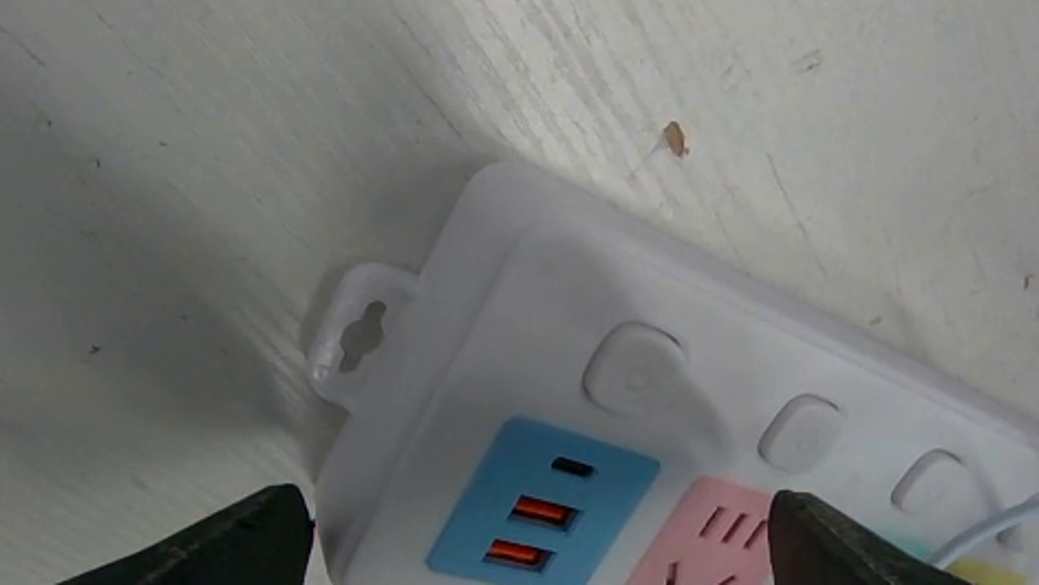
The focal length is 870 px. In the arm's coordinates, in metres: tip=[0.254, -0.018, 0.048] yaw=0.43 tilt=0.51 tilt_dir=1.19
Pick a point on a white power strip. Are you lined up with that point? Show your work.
White power strip: at (585, 405)
Spot straight below the gripper: (529, 500)
Offset right in the picture ≈ 0.010 m
Offset up in the picture ≈ 0.017 m
Picture right, in the arm's axes = (cos(yaw), sin(yaw)) = (cos(0.43), sin(0.43)) = (0.909, 0.417)
Picture up, in the arm's axes = (-sin(yaw), cos(yaw)) = (-0.417, 0.909)
Move = offset right · picture right + offset up · picture up = 0.010 · (0.909, 0.417) + 0.017 · (-0.417, 0.909) = (0.002, 0.020) m
Goal = tip + move = (0.254, -0.018) + (0.002, 0.020) = (0.256, 0.002) m
Distance to move = √(0.002² + 0.020²) = 0.02010 m
Lined up (within 0.02 m)? 0.02010 ≥ 0.02, so no
